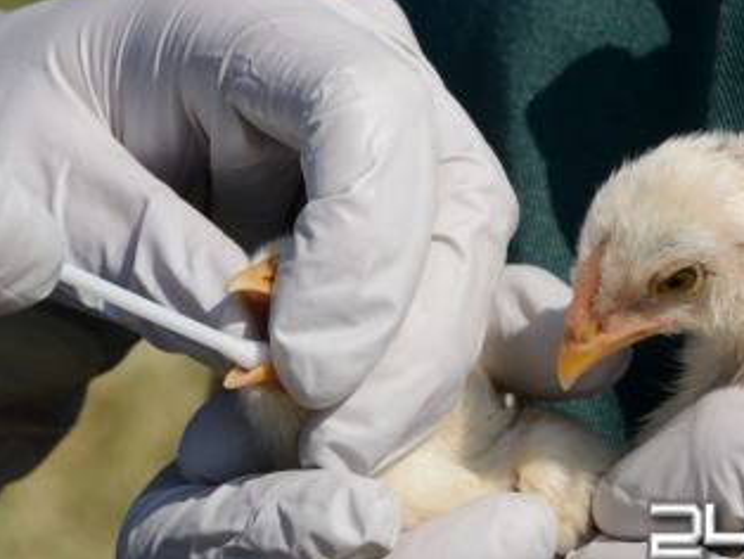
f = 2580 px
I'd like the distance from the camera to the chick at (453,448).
~38.0 cm

